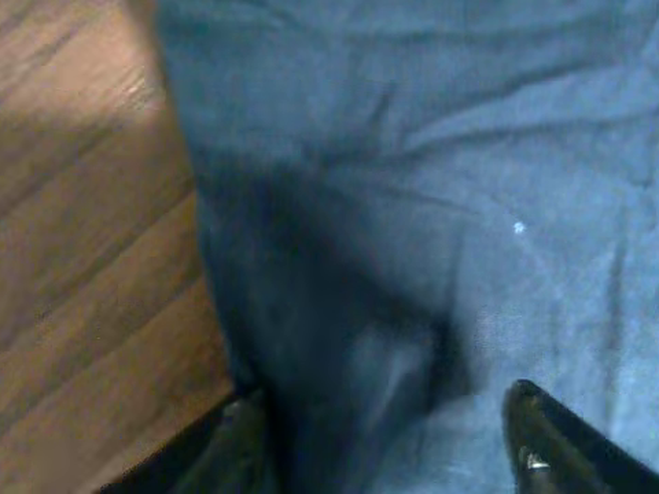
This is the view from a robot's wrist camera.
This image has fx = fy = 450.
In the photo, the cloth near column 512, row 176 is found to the right of the gripper.
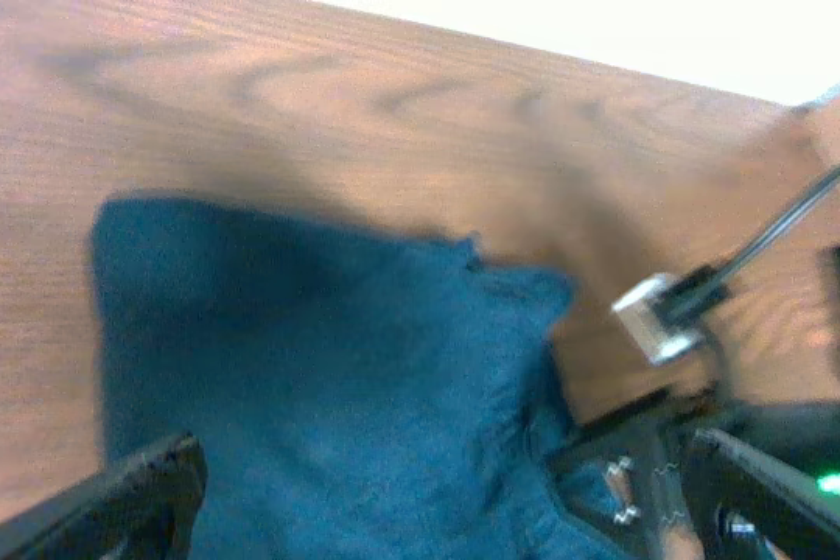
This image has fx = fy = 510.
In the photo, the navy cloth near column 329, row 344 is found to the left of the gripper.
